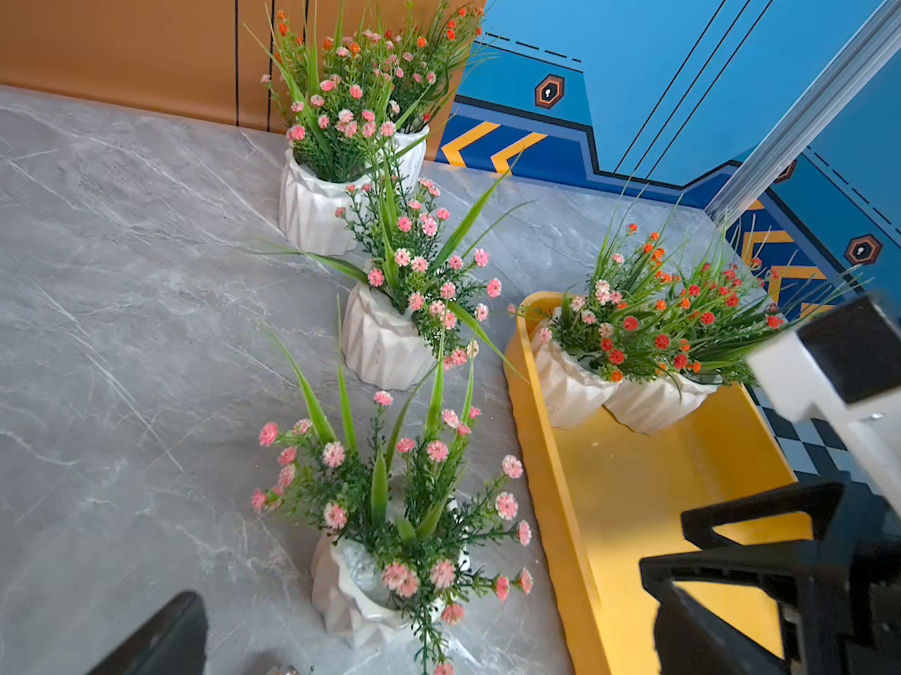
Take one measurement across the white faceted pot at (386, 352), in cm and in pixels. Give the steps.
Actual size: about 8.4 cm
Opposite edges: (345, 310), (417, 381)
Apparent size = sqrt((417 - 345)^2 + (381 - 310)^2) = 101 px
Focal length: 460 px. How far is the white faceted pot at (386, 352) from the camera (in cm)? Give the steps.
Distance = focal length * actual size / apparent size = 460 * 8.4 / 101 = 38.3 cm
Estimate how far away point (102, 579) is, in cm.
28.0
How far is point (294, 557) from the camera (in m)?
0.32
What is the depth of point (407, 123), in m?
0.51
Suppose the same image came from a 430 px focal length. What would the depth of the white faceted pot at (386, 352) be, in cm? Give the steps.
Distance = focal length * actual size / apparent size = 430 * 8.4 / 101 = 35.8 cm
